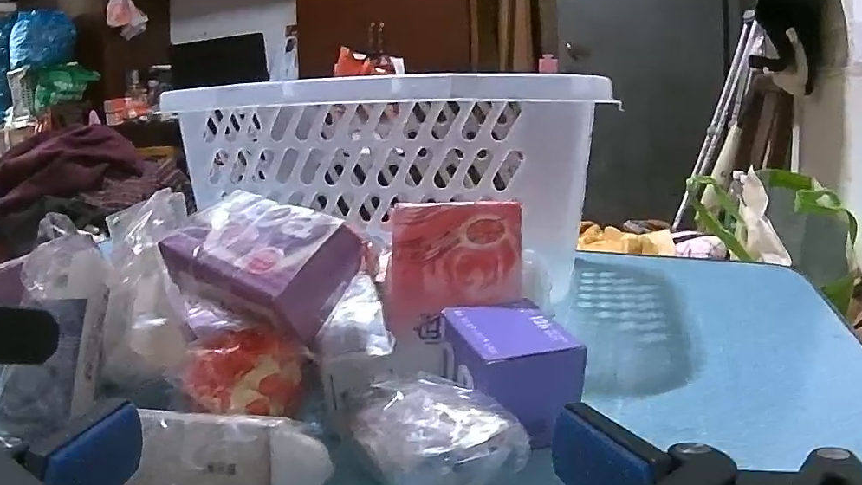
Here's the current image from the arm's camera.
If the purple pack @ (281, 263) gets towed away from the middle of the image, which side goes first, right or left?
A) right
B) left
B)
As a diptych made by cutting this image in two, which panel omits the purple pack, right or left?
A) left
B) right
B)
